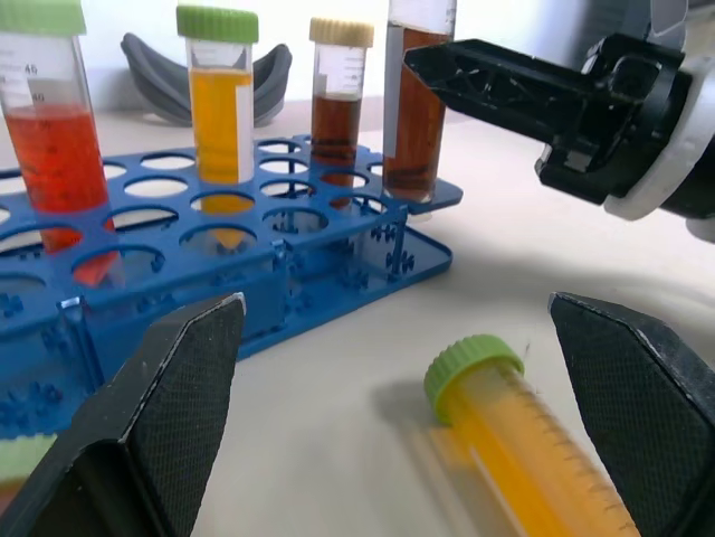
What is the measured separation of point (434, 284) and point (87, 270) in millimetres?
166

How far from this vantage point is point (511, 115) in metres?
0.177

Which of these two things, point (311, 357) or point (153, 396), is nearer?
point (153, 396)

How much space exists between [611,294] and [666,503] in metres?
0.208

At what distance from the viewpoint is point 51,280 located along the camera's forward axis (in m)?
0.145

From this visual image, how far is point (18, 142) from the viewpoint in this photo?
0.171 meters

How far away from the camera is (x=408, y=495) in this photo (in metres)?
0.138

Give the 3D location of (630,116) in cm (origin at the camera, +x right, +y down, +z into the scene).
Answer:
(10.0, -5.6, 16.2)

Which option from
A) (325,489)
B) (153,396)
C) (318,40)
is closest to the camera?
(153,396)

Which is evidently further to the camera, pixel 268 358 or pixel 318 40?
pixel 318 40

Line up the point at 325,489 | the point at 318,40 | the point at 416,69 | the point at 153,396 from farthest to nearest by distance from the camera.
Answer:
1. the point at 318,40
2. the point at 416,69
3. the point at 325,489
4. the point at 153,396

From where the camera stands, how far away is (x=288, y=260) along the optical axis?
0.182 metres

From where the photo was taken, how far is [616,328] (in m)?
0.076

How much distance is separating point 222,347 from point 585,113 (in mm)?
156

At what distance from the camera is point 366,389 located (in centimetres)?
17.5

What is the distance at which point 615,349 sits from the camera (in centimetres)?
7.7

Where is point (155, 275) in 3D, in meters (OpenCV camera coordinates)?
(-0.070, 0.002, 0.152)

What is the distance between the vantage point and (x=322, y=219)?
20.7cm

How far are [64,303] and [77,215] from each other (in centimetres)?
6.6

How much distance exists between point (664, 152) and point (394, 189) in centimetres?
11.7

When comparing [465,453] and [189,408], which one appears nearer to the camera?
[189,408]

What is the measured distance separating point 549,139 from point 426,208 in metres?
0.070

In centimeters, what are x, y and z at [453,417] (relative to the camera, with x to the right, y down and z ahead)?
(3.3, 5.2, 15.5)
